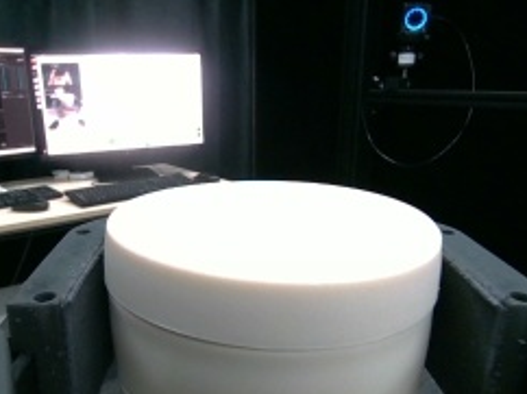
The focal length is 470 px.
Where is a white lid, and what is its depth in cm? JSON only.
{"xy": [273, 249], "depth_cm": 6.7}
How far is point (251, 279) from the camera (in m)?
0.060
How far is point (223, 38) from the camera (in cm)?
192.5
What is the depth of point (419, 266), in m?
0.066
